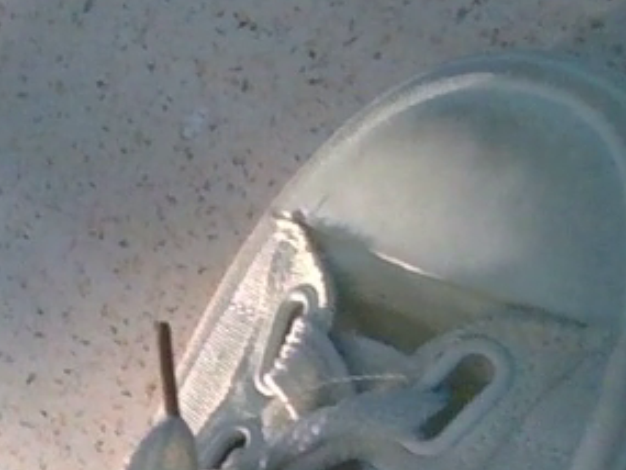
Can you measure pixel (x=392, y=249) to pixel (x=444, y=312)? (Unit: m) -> My estimate is 0.017m.
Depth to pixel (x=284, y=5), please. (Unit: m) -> That's 0.256m.
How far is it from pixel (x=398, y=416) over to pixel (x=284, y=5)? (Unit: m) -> roughly 0.143m
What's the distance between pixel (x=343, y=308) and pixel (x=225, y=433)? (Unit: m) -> They're about 0.034m apart.
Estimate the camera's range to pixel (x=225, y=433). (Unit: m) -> I'd estimate 0.170m.
